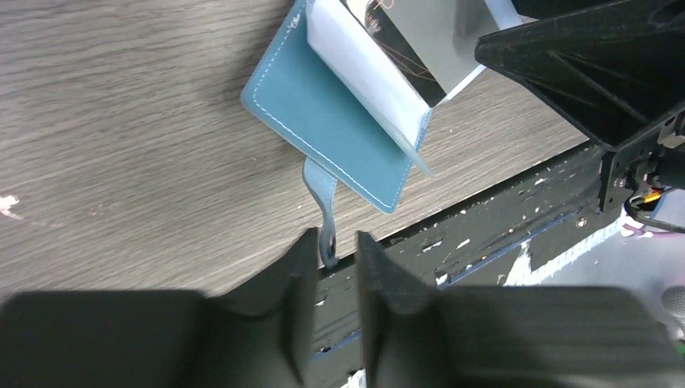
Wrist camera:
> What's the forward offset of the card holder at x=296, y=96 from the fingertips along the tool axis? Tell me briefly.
Approx. 0.053 m.
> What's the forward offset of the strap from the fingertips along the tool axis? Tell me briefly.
Approx. 0.034 m.
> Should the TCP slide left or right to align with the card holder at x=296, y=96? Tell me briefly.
Left, that's it.
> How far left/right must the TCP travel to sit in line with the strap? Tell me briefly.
Roughly 0.008 m to the left.
